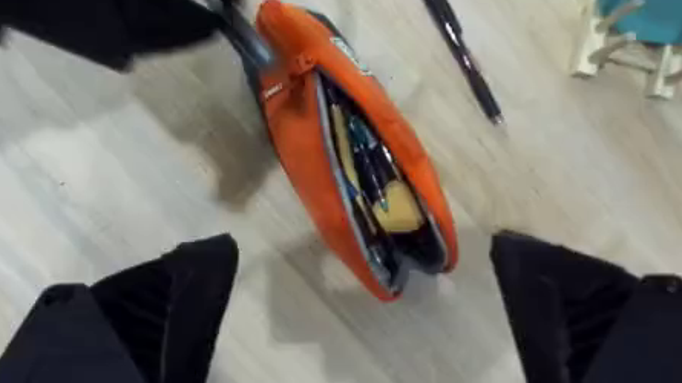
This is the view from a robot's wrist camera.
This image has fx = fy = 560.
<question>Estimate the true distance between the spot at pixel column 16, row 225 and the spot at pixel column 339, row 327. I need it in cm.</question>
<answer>About 26.5 cm.</answer>
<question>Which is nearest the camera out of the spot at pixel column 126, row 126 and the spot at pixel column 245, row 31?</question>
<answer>The spot at pixel column 245, row 31, by the look of it.</answer>
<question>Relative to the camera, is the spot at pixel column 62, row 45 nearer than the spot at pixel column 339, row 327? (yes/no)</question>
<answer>Yes</answer>
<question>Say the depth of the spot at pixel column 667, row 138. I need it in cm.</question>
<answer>It's 46.5 cm away.</answer>
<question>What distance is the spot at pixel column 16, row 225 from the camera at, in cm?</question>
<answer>Close to 44.4 cm.</answer>
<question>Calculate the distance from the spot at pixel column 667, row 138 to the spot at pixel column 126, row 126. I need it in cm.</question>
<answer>I get 44.4 cm.</answer>
